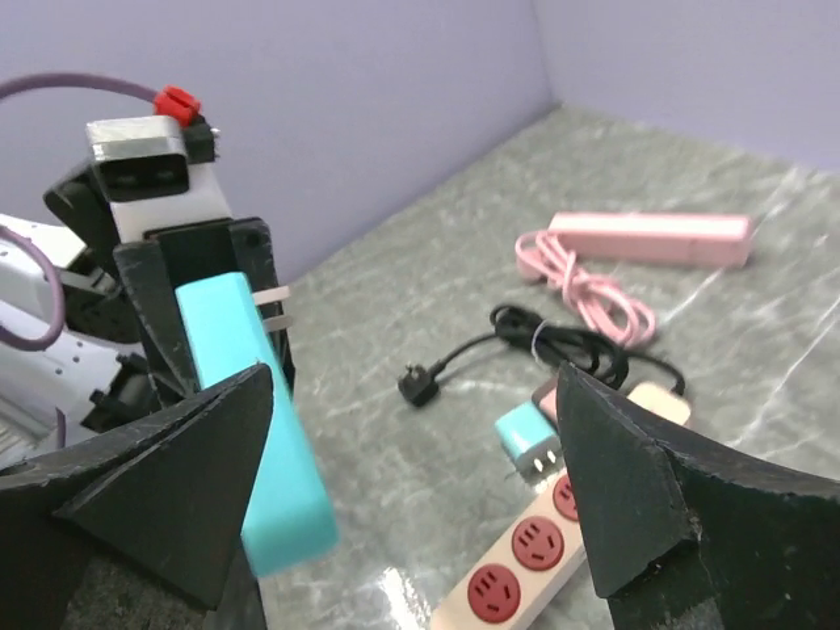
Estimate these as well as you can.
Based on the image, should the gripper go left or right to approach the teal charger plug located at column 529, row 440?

right

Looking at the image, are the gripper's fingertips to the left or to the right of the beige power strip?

left

